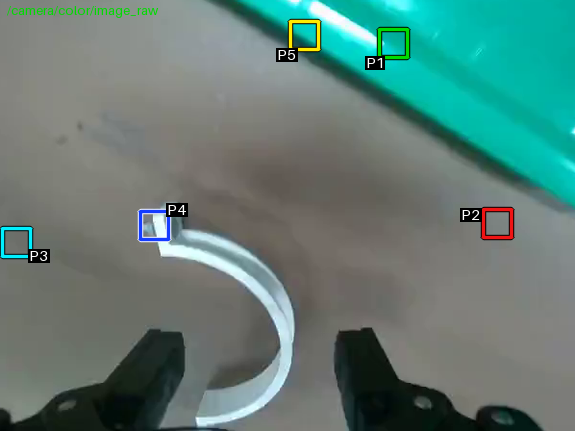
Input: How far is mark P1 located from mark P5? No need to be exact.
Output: 3 cm
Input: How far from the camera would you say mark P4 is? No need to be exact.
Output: 17 cm
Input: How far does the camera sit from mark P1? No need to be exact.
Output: 14 cm
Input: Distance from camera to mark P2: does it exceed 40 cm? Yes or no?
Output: no
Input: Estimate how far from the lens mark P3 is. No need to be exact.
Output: 20 cm
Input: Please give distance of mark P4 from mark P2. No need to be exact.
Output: 16 cm
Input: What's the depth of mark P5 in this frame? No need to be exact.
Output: 13 cm
